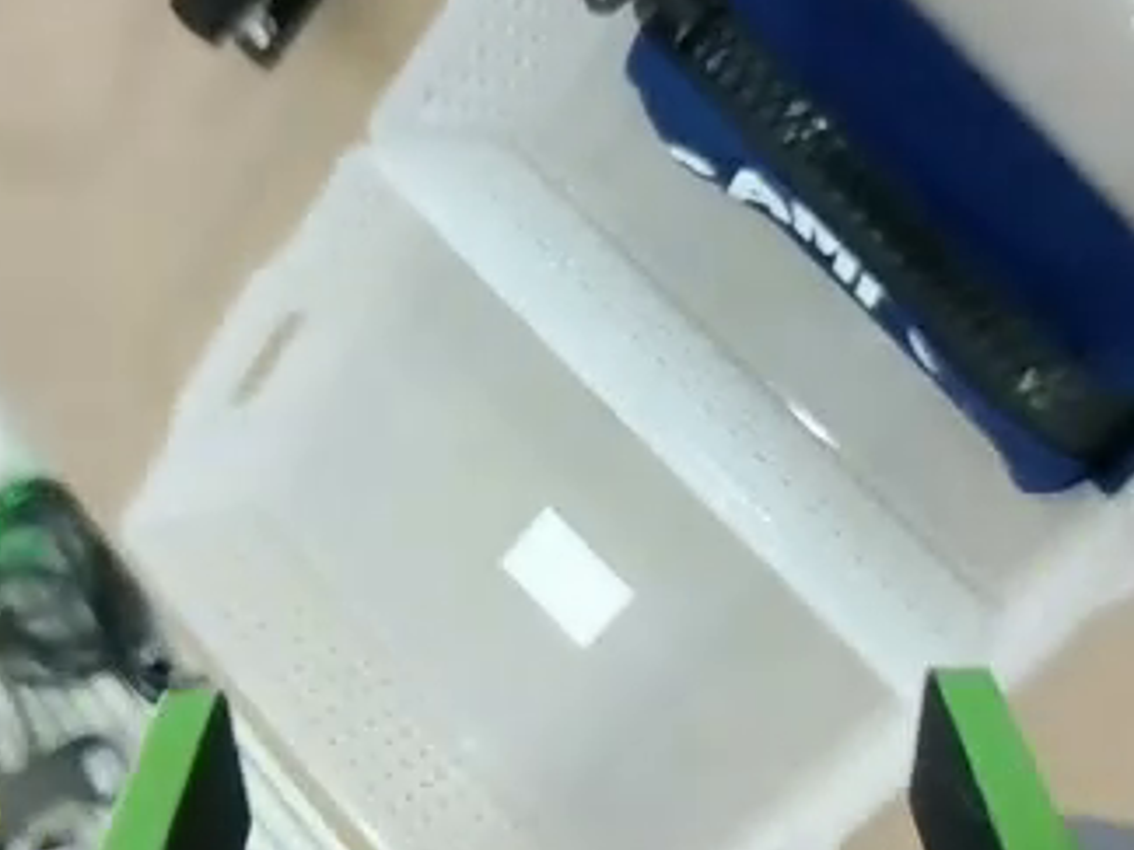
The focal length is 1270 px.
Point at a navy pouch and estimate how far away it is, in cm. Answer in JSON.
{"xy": [796, 82], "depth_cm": 35.1}
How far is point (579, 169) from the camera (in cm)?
48.8
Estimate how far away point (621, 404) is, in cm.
40.5
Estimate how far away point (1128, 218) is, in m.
0.394
